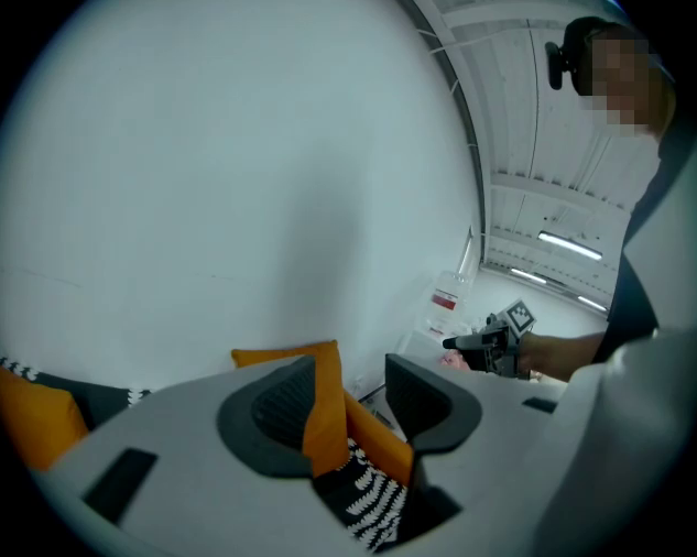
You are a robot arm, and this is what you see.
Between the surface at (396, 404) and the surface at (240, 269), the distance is 41 cm.
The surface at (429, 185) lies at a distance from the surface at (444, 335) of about 99 cm.
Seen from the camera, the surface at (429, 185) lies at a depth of 85 cm.
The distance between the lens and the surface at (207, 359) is 35 cm.
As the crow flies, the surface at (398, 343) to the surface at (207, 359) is 126 cm.
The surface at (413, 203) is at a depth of 77 cm.
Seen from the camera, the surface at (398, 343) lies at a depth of 128 cm.
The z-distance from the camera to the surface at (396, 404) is 8 cm.
